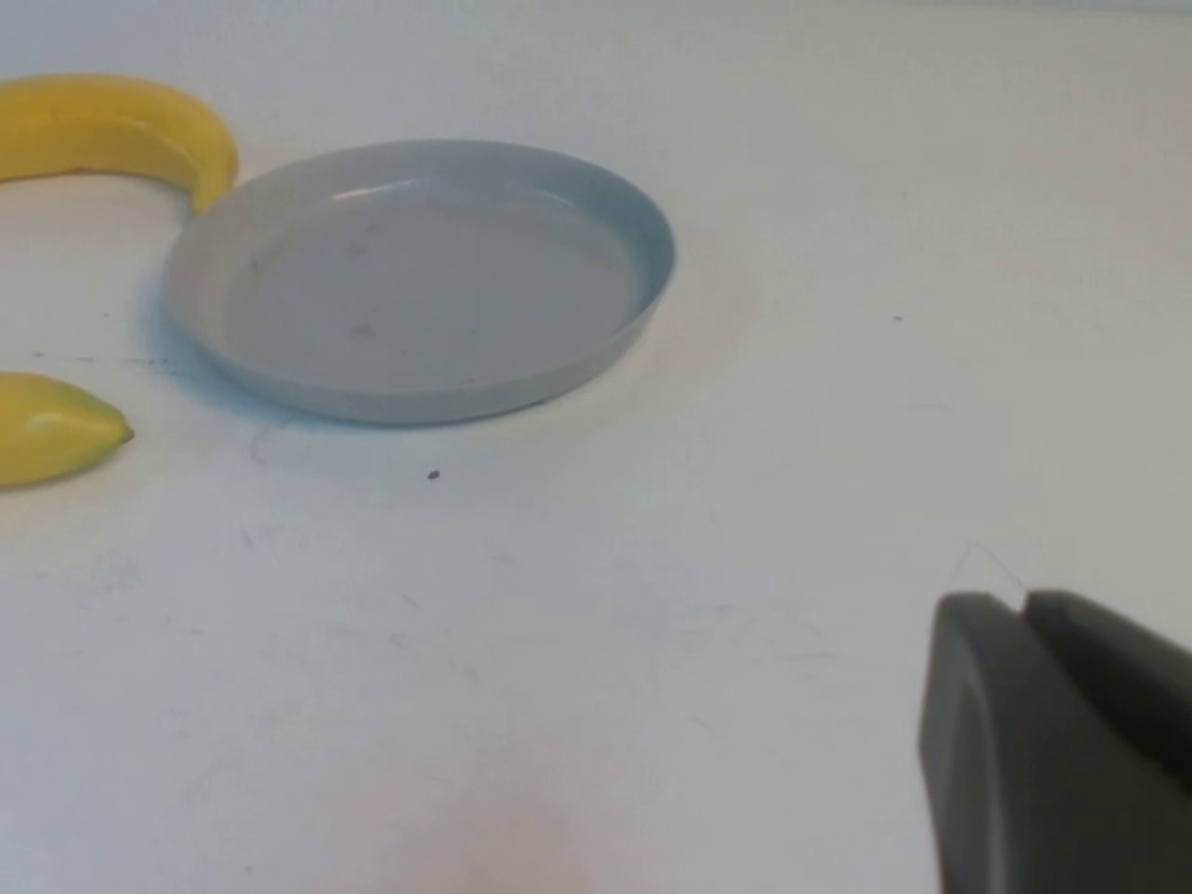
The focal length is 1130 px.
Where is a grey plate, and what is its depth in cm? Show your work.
Location: (436, 280)
Edge pixels: (168, 282), (665, 282)
Apparent span = 665 − 168 = 497 px
Real span ≈ 19.0 cm
Depth = focal length × real span / apparent span = 1130 × 19.0 / 497 = 43.2 cm
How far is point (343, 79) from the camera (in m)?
0.629
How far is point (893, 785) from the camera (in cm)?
28.4
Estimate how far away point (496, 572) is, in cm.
33.8
